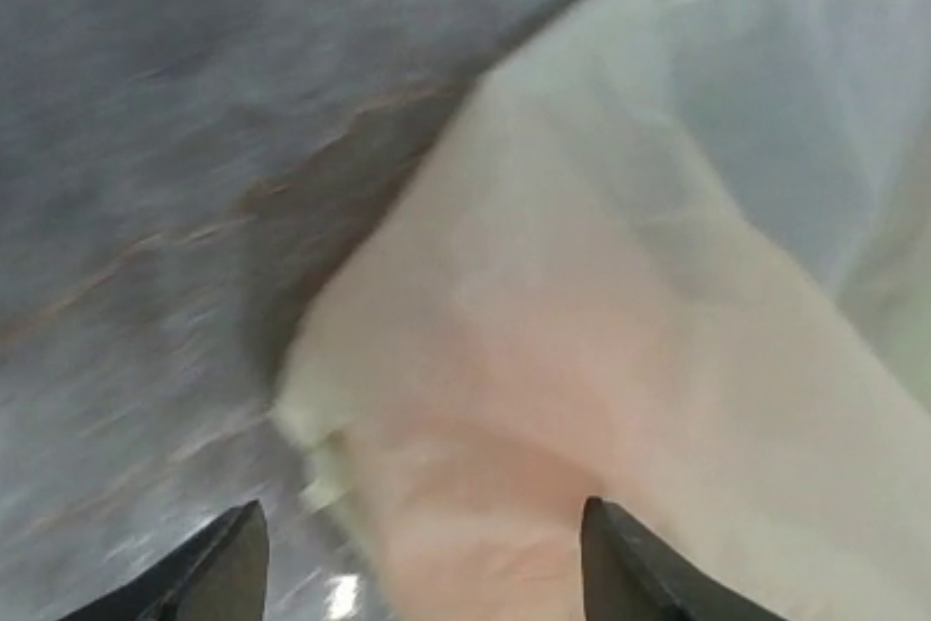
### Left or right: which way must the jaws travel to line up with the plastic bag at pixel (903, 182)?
right

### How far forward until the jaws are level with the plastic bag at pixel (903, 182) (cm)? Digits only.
13.2

